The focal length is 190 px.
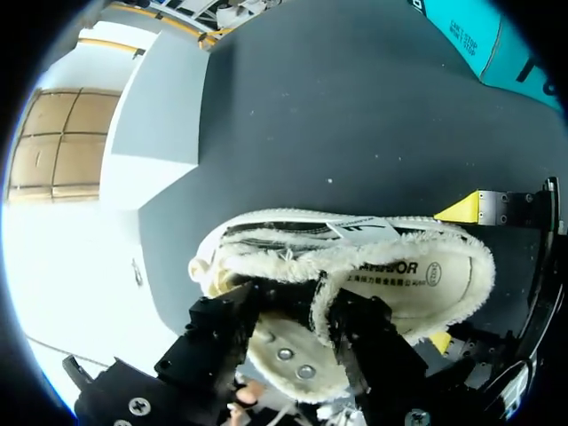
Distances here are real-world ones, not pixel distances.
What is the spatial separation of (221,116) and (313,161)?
164mm

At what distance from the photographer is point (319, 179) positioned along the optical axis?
164 mm

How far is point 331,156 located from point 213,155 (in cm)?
16.6

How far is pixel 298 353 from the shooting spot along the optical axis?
0.288ft

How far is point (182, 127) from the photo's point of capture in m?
0.226

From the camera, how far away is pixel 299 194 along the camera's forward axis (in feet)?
0.572

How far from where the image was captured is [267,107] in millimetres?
190

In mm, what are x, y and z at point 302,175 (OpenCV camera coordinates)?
(12, -40, 173)

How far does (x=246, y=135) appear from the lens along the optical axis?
0.675 ft

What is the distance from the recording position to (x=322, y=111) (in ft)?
0.519

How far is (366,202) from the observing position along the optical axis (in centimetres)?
14.5

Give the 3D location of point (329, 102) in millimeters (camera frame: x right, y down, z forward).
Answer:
(39, -112, 154)

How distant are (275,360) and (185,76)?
1.299ft

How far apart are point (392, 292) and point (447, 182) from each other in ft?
0.318

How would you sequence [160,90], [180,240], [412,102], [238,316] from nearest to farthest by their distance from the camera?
[238,316], [412,102], [160,90], [180,240]

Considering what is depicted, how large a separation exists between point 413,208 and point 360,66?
14.8cm

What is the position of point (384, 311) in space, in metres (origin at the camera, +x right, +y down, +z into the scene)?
(0.044, 0.044, 0.071)

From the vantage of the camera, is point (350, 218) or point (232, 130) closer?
point (350, 218)

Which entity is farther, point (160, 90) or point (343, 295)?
point (160, 90)

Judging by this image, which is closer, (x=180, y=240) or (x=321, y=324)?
(x=321, y=324)

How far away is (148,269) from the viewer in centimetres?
41.7

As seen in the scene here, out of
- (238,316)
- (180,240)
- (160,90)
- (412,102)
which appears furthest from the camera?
(180,240)

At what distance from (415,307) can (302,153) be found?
0.165 metres
